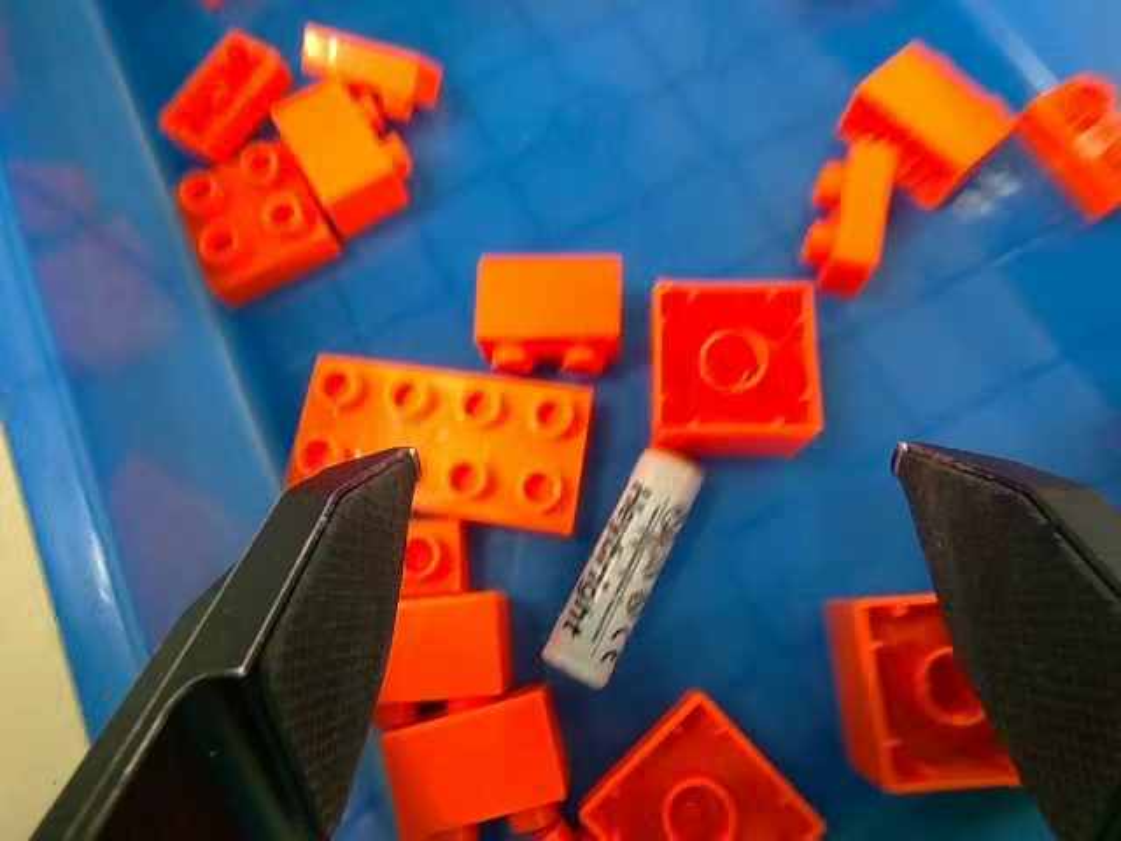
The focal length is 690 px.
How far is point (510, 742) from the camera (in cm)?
12.0
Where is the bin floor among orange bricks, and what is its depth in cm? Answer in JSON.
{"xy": [407, 207], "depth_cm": 17.1}
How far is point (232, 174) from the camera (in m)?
0.167
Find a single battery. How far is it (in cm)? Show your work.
Pixel: (619, 566)
Edge pixels: (571, 674), (679, 454)
Apparent size = √((679 - 571)² + (674 - 454)²) = 245 px
Real size ≈ 4.7 cm
Distance from the camera = focal length · real size / apparent size = 690 · 4.7 / 245 = 13.2 cm
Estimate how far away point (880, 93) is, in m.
0.156
